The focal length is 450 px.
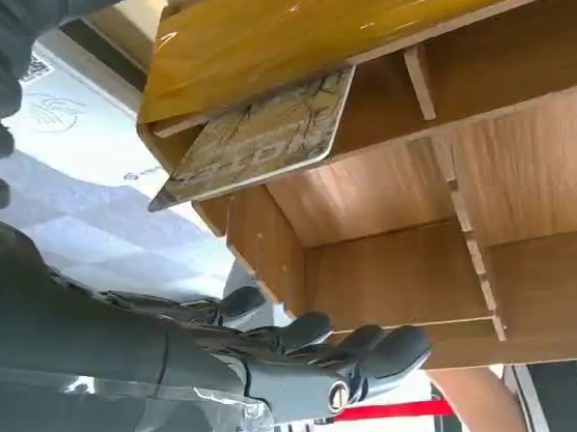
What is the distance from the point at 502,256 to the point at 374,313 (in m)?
0.073

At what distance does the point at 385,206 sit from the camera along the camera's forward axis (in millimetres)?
227

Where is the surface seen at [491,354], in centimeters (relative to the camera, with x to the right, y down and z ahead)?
(9.8, 6.7, 21.0)

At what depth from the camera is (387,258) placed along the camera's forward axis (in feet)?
0.759

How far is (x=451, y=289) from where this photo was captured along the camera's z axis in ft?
0.680

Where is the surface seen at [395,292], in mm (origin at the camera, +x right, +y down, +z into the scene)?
(54, 38, 221)

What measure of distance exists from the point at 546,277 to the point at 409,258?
6.6cm

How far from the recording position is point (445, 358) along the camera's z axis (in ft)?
0.722

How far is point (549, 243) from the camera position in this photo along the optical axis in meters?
0.217

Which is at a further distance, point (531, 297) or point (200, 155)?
point (531, 297)

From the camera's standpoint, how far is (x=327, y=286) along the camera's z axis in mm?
241

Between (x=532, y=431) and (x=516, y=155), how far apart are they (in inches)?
27.64

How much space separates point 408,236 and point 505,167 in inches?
2.31

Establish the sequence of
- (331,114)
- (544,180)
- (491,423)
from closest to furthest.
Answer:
(331,114)
(544,180)
(491,423)

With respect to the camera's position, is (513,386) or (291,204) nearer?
(291,204)

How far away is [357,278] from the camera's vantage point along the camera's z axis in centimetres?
23.5

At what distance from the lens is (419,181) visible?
0.696 feet

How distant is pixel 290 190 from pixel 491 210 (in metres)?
0.101

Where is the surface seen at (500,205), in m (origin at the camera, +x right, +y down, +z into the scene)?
(0.103, -0.005, 0.212)

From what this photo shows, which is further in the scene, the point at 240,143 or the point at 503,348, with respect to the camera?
the point at 503,348

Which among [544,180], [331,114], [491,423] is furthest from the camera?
[491,423]

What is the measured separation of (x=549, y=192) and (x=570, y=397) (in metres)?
0.672

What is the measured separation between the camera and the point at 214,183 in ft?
0.380
